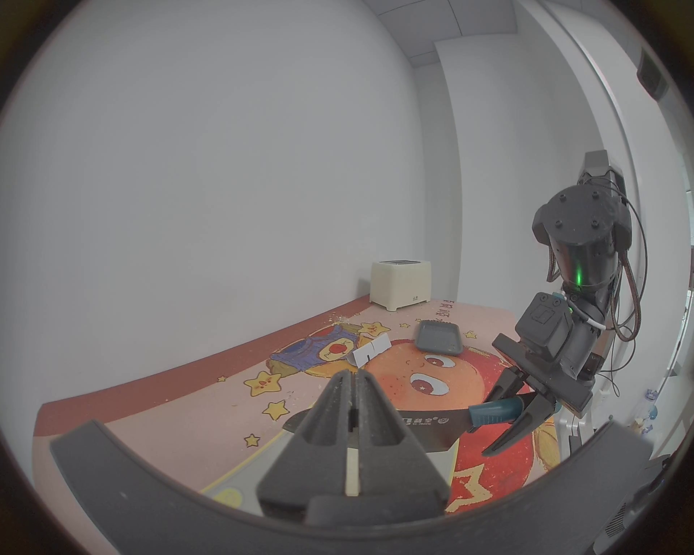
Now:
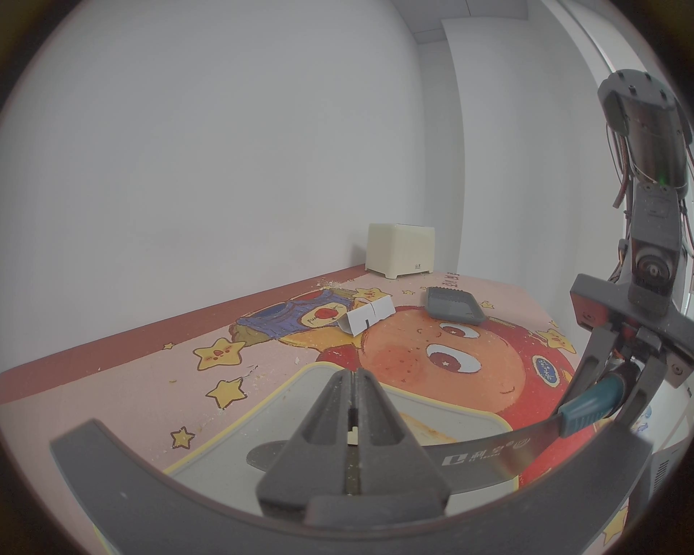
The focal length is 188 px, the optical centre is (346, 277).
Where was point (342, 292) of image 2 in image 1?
[350, 328]
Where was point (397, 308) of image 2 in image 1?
[393, 342]
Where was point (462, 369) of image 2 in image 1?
[434, 392]
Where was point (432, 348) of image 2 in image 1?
[414, 376]
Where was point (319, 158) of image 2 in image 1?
[327, 210]
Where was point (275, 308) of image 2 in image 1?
[298, 344]
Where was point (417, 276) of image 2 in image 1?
[414, 307]
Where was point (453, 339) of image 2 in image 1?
[433, 369]
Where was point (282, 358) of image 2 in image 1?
[309, 385]
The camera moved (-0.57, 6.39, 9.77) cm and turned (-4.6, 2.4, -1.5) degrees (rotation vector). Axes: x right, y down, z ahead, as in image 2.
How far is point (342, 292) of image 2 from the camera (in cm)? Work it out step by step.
In image 1: (350, 328)
Lens distortion: small
Corrected for the turn = (350, 328) rotated by (4.6, -2.4, 1.5) degrees = (341, 312)
Shift in y = 312 - 292 = 20 px
Pixels from centre = 312 - 277 = 35 px
Depth = (focal length * move down - pixels from centre * move ahead) / shift = (188 * 6.39 - 35 * 9.77) / 20 = (1201.32 - 341.95) / 20 = 859.37 / 20 = 43.0 cm
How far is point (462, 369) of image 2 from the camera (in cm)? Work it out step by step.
In image 1: (434, 392)
Lens distortion: too large to triangulate
Depth by eye: about 17.8 cm
